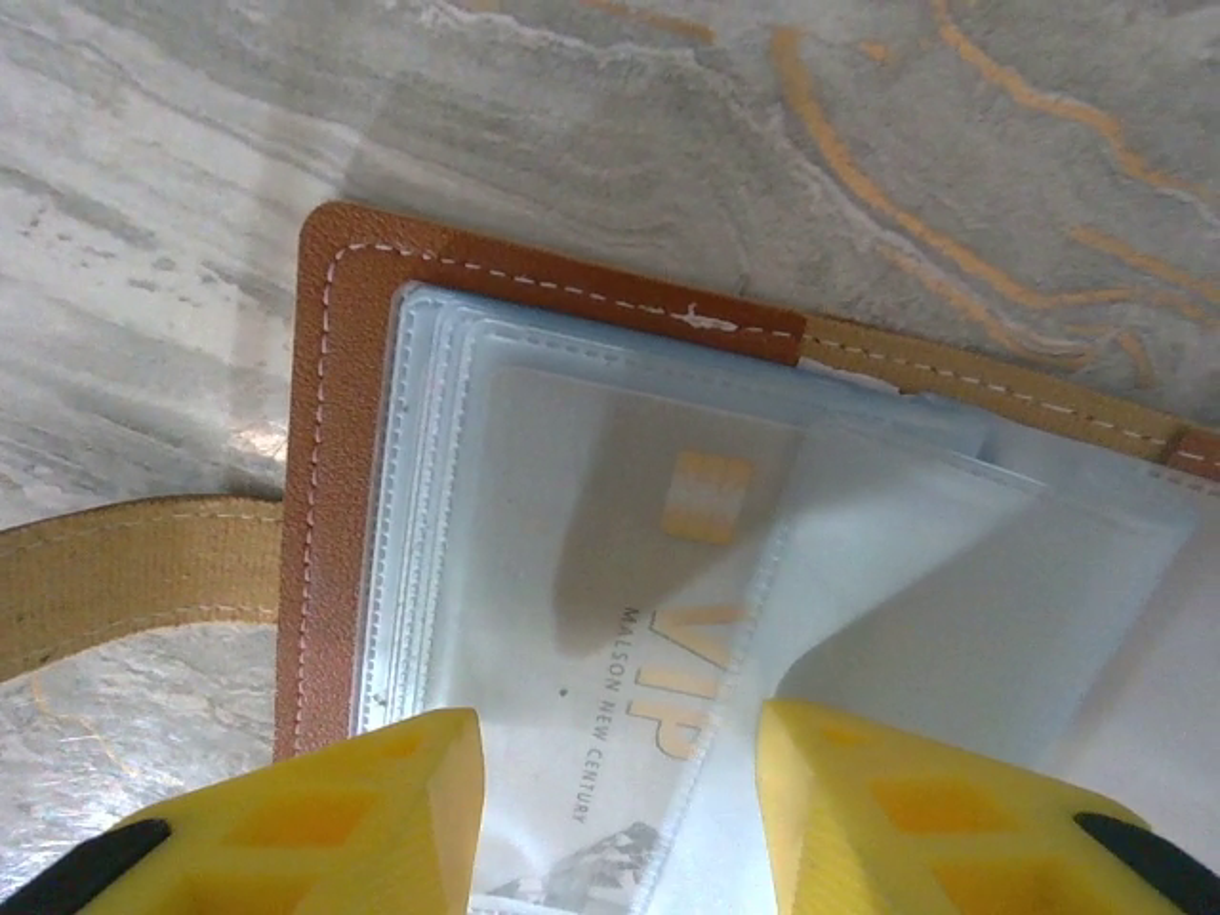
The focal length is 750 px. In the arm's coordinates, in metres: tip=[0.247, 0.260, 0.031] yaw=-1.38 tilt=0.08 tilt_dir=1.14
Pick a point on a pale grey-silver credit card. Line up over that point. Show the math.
Pale grey-silver credit card: at (649, 631)
Spot straight below the gripper: (623, 705)
Offset right in the image: about 0.004 m
Offset up in the image: about 0.011 m
Image right, in the arm's axes = (cos(yaw), sin(yaw)) = (cos(-1.38), sin(-1.38)) = (0.190, -0.982)
Image up, in the arm's axes = (-sin(yaw), cos(yaw)) = (0.982, 0.190)
Move = offset right * image right + offset up * image up = 0.004 * (0.190, -0.982) + 0.011 * (0.982, 0.190) = (0.012, -0.002) m
Goal = tip + move = (0.247, 0.260) + (0.012, -0.002) = (0.259, 0.258) m
Distance to move = sqrt(0.012^2 + (-0.002)^2) = 0.012 m
Lined up already (within 0.02 m)? 0.012 < 0.02, so yes
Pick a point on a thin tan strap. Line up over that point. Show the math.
Thin tan strap: at (134, 574)
Spot straight below the gripper: (623, 705)
Offset right in the image: about -0.066 m
Offset up in the image: about 0.016 m
Image right, in the arm's axes = (cos(yaw), sin(yaw)) = (cos(-1.38), sin(-1.38)) = (0.190, -0.982)
Image up, in the arm's axes = (-sin(yaw), cos(yaw)) = (0.982, 0.190)
Move = offset right * image right + offset up * image up = -0.066 * (0.190, -0.982) + 0.016 * (0.982, 0.190) = (0.003, 0.068) m
Goal = tip + move = (0.247, 0.260) + (0.003, 0.068) = (0.250, 0.328) m
Distance to move = sqrt(0.003^2 + 0.068^2) = 0.068 m
Lined up already (within 0.02 m)? 0.068 >= 0.02, so no
